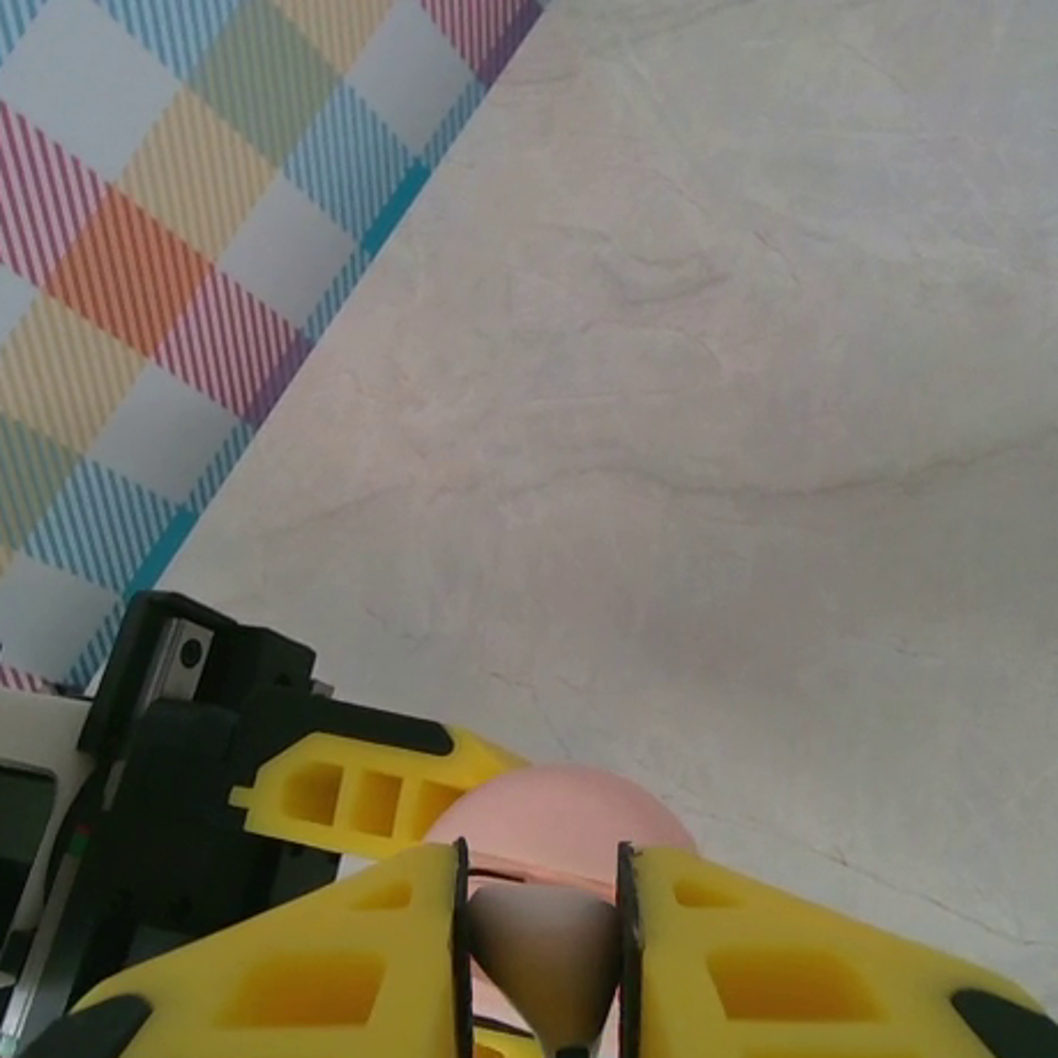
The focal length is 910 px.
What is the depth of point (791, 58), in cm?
51.4
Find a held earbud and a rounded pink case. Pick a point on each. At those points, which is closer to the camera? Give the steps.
Held earbud: at (547, 955), depth ~ 8.8 cm
Rounded pink case: at (554, 812), depth ~ 13.4 cm
Depths: 8.8 < 13.4
Closer to the camera: held earbud
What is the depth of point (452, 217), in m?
0.653
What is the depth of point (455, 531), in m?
0.512
